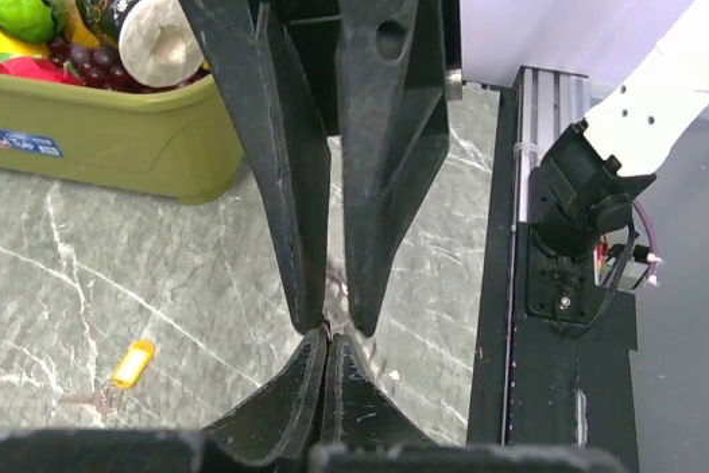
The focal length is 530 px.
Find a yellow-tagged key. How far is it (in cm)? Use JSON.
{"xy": [140, 352], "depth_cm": 49.1}
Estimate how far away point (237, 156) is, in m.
0.57
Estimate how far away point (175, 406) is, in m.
0.47
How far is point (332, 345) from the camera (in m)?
0.13
